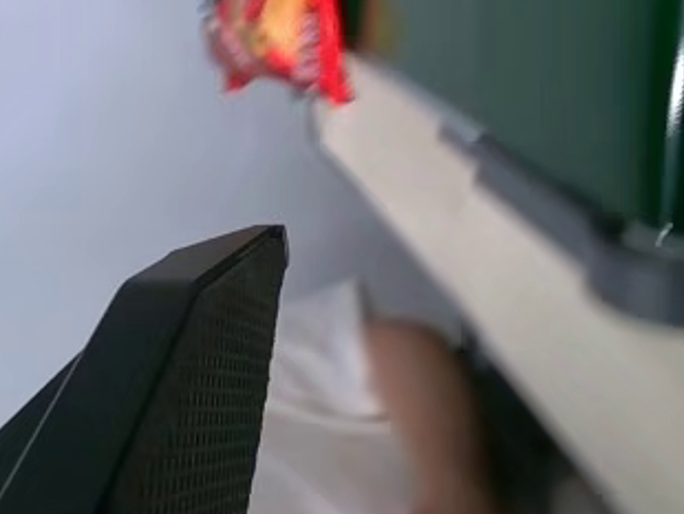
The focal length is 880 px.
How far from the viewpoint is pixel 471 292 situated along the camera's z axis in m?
0.491

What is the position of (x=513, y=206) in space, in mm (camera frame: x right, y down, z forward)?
(43, -13, 215)

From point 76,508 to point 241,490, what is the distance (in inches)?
1.12

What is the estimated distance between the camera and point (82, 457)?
0.065m

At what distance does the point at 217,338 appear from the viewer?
0.271 feet

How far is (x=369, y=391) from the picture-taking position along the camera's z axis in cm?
72.1

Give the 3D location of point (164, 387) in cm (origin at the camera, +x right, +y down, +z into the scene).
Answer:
(-1.3, 1.0, 7.1)

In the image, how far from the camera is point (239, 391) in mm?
90

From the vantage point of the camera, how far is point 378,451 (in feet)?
2.250

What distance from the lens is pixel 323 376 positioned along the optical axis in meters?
0.764

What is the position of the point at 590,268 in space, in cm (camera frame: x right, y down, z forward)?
(5.1, 0.2, 17.6)

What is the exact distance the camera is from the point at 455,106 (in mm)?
257

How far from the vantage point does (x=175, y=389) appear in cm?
7.3
